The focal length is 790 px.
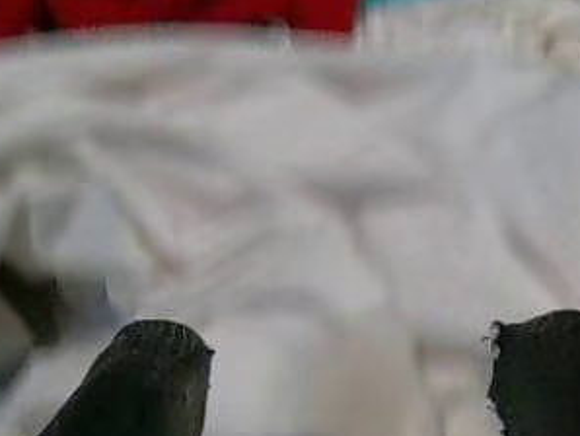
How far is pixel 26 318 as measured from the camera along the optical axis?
212mm

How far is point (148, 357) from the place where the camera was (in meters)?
0.093

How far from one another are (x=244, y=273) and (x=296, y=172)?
0.029 m

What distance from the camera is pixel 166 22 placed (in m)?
0.333

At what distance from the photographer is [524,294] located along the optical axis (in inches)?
6.55

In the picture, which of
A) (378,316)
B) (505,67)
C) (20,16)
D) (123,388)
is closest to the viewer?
(123,388)

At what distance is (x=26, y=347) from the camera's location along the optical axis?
0.698 feet

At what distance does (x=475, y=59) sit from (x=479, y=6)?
17.2 centimetres

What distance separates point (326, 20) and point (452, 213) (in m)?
0.213

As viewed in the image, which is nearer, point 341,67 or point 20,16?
point 341,67

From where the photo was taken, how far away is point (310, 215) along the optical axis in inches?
7.30

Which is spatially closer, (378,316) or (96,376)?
(96,376)

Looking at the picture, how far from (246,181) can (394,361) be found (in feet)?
0.190

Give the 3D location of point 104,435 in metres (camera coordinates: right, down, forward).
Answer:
(-0.018, 0.021, 0.074)

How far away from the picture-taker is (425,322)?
0.163 m

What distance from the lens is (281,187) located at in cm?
18.9

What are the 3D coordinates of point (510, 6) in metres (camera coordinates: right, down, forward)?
(0.099, -0.094, 0.355)

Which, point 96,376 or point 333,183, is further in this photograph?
point 333,183

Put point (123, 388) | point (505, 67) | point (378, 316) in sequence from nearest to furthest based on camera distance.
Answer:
point (123, 388) → point (378, 316) → point (505, 67)

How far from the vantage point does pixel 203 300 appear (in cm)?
17.7

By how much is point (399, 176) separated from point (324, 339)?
0.160 feet

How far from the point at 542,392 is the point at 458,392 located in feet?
0.218

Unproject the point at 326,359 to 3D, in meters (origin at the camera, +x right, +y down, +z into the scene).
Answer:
(0.007, 0.029, 0.161)
